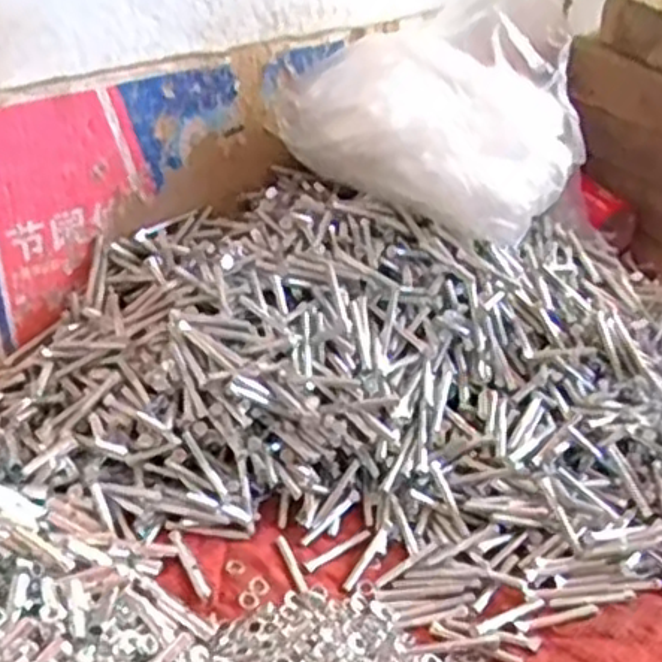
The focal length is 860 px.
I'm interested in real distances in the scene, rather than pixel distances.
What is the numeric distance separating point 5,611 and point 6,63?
0.354 m

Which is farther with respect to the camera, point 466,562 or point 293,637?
point 466,562

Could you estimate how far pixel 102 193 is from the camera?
26.25 inches

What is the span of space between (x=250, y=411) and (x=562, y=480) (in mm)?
224

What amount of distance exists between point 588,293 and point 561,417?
4.82 inches

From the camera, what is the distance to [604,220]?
85.7 cm

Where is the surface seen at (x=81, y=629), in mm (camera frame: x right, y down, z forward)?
(-144, 172, 492)

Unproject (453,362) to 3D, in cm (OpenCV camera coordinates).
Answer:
(9.3, 2.4, 65.6)

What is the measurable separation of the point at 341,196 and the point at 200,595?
357 millimetres

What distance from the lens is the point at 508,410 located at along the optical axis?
2.092 feet

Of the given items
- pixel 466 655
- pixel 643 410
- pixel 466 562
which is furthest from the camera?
pixel 643 410

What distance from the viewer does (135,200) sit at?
68.8cm

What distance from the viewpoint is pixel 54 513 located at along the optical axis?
1.848 ft

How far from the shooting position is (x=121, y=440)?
1.941 ft

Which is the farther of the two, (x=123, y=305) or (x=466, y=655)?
(x=123, y=305)

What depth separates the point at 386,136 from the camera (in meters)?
0.653

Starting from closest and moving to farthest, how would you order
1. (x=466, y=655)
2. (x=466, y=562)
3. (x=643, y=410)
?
(x=466, y=655) → (x=466, y=562) → (x=643, y=410)

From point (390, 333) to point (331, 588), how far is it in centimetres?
19.2

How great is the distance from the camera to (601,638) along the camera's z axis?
525mm

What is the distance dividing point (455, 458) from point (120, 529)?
244 millimetres

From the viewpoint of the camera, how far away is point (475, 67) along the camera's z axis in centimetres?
64.8

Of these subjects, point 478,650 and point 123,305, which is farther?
point 123,305

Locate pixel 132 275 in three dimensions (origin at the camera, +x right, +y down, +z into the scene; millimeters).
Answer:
(-157, -43, 681)
